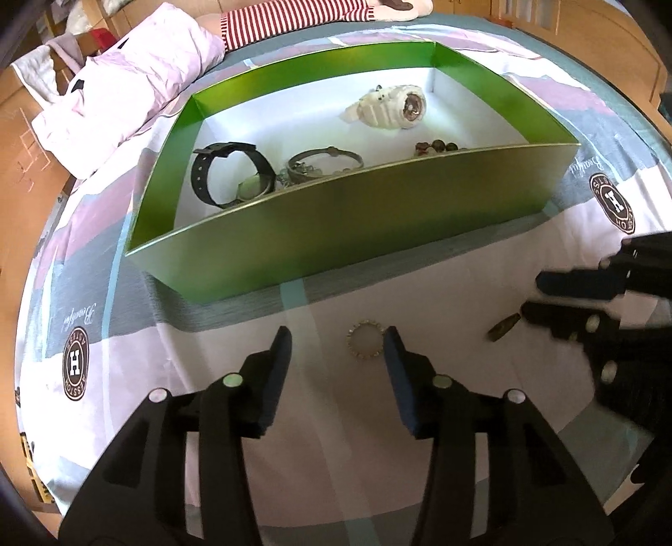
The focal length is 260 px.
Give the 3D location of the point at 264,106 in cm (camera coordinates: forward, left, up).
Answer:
(22.9, 7.6, 17.1)

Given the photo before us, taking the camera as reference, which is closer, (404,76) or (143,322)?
(143,322)

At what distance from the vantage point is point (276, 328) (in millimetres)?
145

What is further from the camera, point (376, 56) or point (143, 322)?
point (376, 56)

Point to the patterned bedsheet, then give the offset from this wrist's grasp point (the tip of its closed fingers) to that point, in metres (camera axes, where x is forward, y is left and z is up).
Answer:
(235, 345), offset (0.013, 0.060, -0.012)

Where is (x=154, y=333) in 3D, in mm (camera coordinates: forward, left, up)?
(153, 134, -49)

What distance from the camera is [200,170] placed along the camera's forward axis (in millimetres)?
141

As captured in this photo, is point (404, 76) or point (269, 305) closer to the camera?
point (269, 305)

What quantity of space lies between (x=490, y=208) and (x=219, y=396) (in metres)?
0.17

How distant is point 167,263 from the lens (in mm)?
111

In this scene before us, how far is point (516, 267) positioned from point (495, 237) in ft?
0.08

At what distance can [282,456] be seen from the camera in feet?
0.36

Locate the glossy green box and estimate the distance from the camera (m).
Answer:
(336, 219), 0.116 m

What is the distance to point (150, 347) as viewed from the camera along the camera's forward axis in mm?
148

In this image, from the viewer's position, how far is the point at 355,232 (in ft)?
0.42

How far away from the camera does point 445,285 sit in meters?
0.14

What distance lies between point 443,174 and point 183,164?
18.9 centimetres

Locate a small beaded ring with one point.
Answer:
[366, 339]

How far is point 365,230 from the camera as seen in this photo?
0.13 metres

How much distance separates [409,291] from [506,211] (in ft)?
0.29
